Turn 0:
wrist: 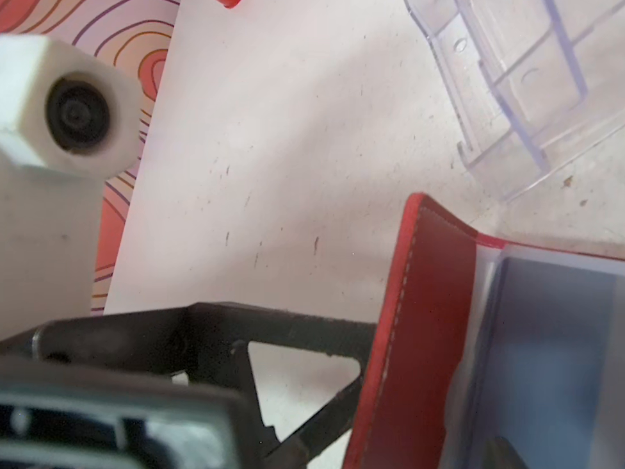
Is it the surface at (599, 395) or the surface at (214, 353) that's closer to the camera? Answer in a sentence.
It looks like the surface at (599, 395) is nearer.
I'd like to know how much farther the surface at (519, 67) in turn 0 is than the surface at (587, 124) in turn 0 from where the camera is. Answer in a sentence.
That's about 2.7 cm.
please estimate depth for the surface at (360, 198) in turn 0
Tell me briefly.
About 23.0 cm from the camera.
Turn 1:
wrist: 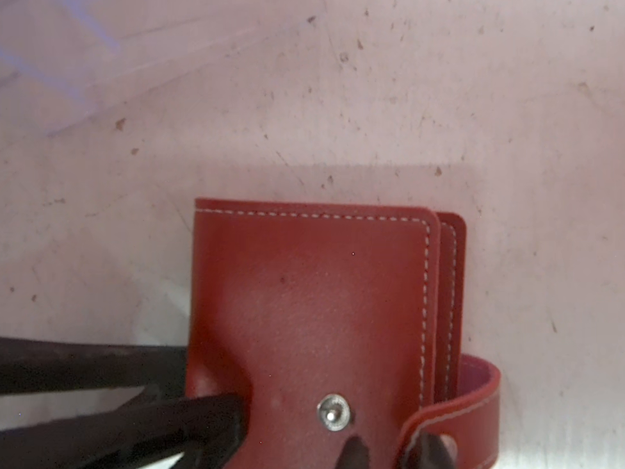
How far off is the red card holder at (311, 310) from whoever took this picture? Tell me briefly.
12.0 cm, roughly.
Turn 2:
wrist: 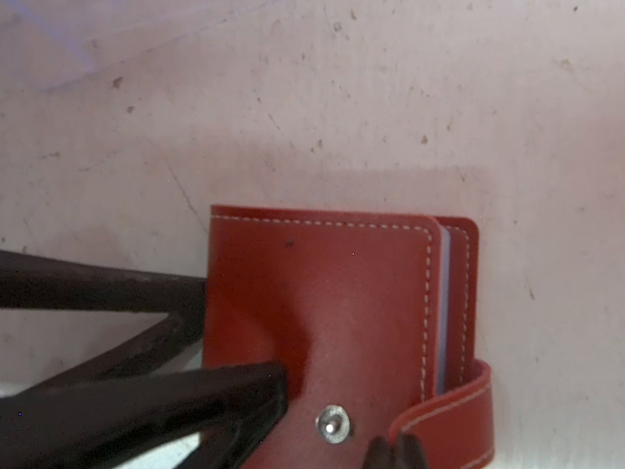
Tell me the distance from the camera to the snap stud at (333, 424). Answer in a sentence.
I'd say 11.3 cm.
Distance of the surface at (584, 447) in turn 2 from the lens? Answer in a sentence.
The depth is 12.6 cm.
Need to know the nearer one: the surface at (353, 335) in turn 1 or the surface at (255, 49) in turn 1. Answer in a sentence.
The surface at (353, 335) in turn 1 is in front.
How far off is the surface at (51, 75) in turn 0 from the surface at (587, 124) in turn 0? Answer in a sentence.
I get 16.3 cm.
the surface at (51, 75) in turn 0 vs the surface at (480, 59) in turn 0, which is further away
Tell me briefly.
the surface at (480, 59) in turn 0
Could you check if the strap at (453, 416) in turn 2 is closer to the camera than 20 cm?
Yes.
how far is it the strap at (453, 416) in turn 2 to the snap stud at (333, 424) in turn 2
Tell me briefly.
Approximately 3.1 cm.
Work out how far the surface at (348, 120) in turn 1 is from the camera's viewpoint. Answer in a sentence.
It's about 13.4 cm away.
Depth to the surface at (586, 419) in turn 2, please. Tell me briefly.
12.6 cm from the camera.
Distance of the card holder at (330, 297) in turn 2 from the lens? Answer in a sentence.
It's roughly 11.3 cm from the lens.
